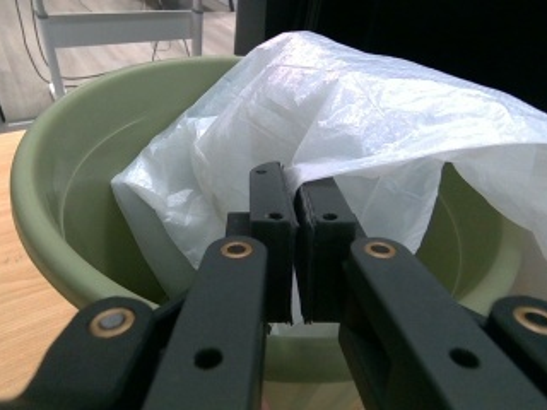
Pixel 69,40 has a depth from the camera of 164.9 cm.
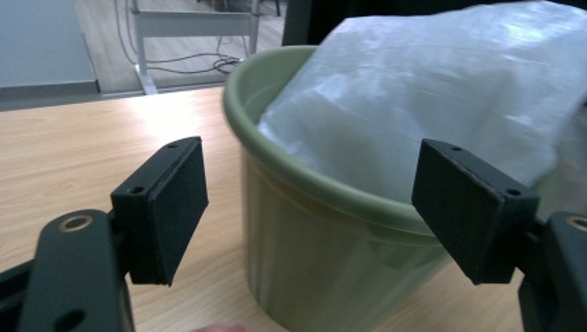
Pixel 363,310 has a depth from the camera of 21.6 cm.
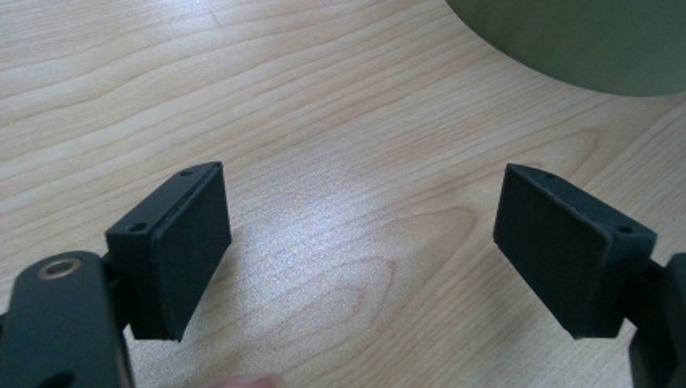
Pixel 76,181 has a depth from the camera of 11.4 cm.
